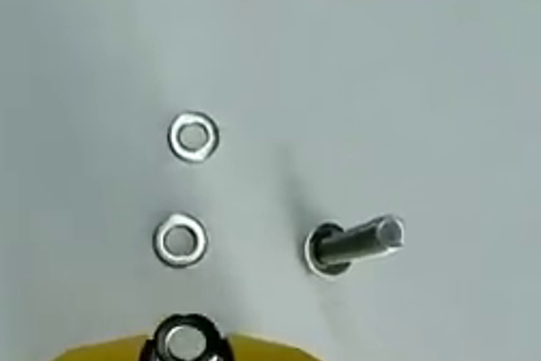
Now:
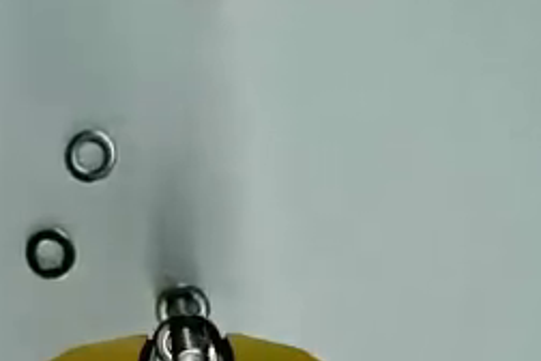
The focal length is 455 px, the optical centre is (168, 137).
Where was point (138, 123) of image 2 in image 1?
[224, 98]
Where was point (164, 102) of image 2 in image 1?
[241, 74]
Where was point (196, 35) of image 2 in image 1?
[249, 14]
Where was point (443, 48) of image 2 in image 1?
out of view
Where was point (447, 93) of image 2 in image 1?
[467, 14]
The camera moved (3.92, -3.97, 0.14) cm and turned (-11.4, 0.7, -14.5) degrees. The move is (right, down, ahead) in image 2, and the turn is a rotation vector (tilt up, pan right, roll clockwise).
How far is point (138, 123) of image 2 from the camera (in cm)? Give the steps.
Same point in image 1: (224, 98)
Lens distortion: small
Corrected for the turn = (224, 98) rotated by (11.4, -0.7, 14.5) degrees = (240, 20)
Shift in y = 20 - 123 = -103 px
Pixels from centre = 20 - 137 = -117 px
Depth = (focal length × move down - pixels from centre × move ahead) / shift = (455 × (-3.97) - (-117) × 0.14) / (-103) = (-1806.35 - (-16.38)) / (-103) = -1789.97 / (-103) = 17.4 cm
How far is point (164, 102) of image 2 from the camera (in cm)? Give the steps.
Same point in image 1: (241, 74)
Lens distortion: small
Corrected for the turn = (241, 74) rotated by (11.4, -0.7, 14.5) degrees = (264, 0)
Shift in y = 0 - 102 = -102 px
Pixels from centre = 0 - 137 = -137 px
Depth = (focal length × move down - pixels from centre × move ahead) / shift = (455 × (-3.97) - (-137) × 0.14) / (-102) = (-1806.35 - (-19.18)) / (-102) = -1787.17 / (-102) = 17.5 cm
